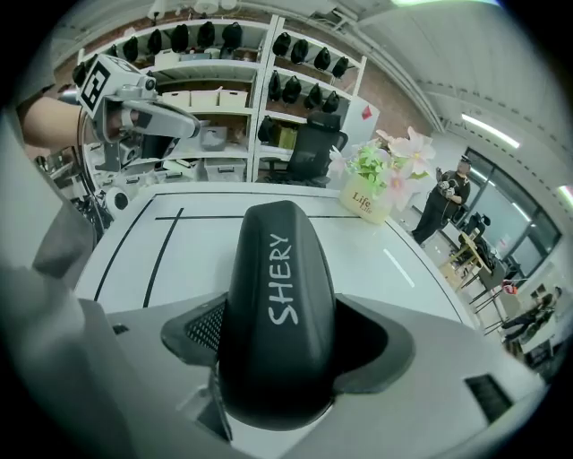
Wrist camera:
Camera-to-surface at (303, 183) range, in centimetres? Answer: Close to 121.6cm.
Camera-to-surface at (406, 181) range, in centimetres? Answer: Close to 14.0cm.
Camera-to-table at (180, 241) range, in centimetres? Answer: Close to 14.1cm.
